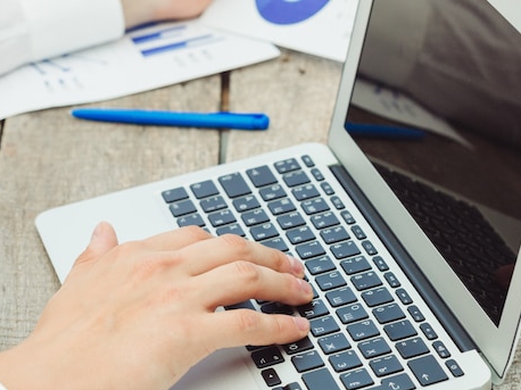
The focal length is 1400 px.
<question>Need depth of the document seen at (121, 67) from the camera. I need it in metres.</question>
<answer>roughly 1.023 metres</answer>
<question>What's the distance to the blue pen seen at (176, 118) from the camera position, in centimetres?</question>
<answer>roughly 97.1 centimetres</answer>
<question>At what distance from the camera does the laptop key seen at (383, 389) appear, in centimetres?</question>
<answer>roughly 76.3 centimetres</answer>
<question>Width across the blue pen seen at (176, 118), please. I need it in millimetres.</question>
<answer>roughly 10 millimetres</answer>
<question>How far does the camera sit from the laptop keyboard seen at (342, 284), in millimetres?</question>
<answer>roughly 822 millimetres</answer>
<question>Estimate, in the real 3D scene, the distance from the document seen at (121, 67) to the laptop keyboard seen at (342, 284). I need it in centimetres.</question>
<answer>roughly 29.5 centimetres</answer>
